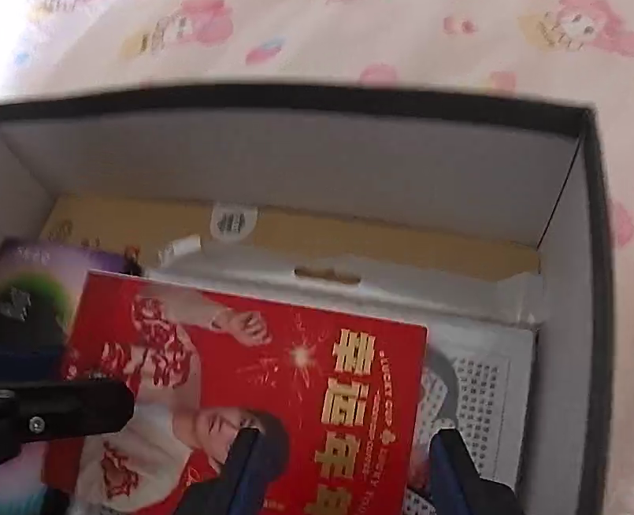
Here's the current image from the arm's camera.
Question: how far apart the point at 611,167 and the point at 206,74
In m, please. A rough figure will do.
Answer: Approx. 0.27 m.

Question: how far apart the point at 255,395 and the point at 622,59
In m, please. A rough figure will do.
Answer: Approx. 0.32 m.

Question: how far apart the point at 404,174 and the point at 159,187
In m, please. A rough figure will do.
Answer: Approx. 0.13 m.

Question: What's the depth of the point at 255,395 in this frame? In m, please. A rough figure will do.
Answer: Approx. 0.16 m.

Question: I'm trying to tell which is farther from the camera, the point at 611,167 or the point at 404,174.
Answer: The point at 611,167.

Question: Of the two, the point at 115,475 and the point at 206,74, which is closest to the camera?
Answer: The point at 115,475.

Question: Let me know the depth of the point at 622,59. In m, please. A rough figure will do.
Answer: Approx. 0.27 m.

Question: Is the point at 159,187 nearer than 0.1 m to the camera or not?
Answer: Nope.

